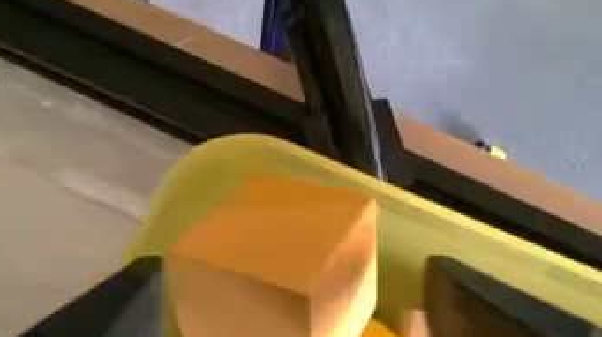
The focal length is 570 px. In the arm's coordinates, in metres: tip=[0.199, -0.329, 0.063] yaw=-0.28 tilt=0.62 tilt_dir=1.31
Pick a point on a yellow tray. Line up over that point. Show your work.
Yellow tray: pixel (424, 230)
Going straight down, the gripper lands at: (288, 290)
Offset right in the image ~ 0.027 m
Offset up in the image ~ 0.012 m
Image right, in the arm's axes = (cos(yaw), sin(yaw)) = (cos(-0.28), sin(-0.28)) = (0.961, -0.276)
Image up, in the arm's axes = (-sin(yaw), cos(yaw)) = (0.276, 0.961)
Move = offset right * image right + offset up * image up = 0.027 * (0.961, -0.276) + 0.012 * (0.276, 0.961) = (0.029, 0.004) m
Goal = tip + move = (0.199, -0.329) + (0.029, 0.004) = (0.228, -0.325) m
Distance to move = sqrt(0.029**2 + 0.004**2) = 0.029 m
Lined up before moving (within 0.02 m)? 0.029 >= 0.02, so no
